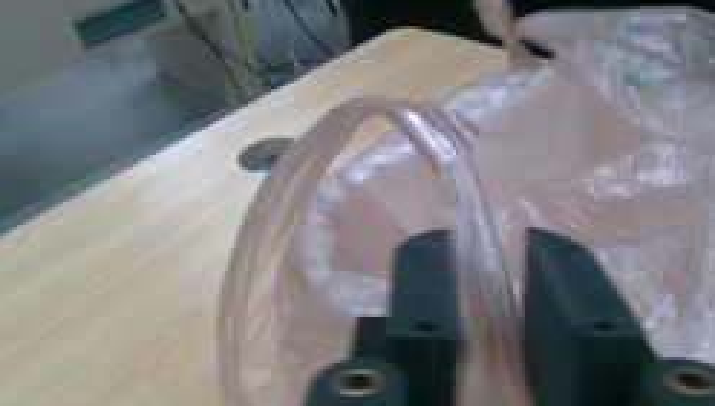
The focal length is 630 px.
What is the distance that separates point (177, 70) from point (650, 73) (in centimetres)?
206.2

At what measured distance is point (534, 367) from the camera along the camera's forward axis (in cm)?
9.0

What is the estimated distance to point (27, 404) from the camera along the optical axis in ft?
1.120

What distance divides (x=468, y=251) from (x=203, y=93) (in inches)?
79.13

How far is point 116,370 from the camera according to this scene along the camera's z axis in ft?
1.150

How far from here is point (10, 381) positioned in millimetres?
358

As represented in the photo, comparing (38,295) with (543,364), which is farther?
(38,295)

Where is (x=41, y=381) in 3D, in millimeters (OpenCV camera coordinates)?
(-171, 98, 354)

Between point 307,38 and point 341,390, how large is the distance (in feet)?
6.604

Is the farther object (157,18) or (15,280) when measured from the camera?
(157,18)

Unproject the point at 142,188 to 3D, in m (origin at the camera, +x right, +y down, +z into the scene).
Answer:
(-0.162, -0.010, 0.500)

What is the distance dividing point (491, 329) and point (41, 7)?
1.548 metres

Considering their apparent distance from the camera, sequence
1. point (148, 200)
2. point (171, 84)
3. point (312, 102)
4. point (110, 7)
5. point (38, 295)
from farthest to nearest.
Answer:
point (171, 84)
point (110, 7)
point (312, 102)
point (148, 200)
point (38, 295)

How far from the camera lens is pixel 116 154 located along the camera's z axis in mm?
1812

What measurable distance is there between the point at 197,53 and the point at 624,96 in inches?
72.72

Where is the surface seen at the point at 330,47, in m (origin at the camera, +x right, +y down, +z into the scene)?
(-0.076, -0.473, 1.967)

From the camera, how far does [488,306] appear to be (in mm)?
102

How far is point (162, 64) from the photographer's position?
2.142 meters

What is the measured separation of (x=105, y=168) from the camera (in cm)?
175.5

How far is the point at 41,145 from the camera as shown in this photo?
1.909 metres

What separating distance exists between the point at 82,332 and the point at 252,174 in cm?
16.9

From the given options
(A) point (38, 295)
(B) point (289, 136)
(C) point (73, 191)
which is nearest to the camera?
(A) point (38, 295)

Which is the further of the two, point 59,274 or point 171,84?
point 171,84
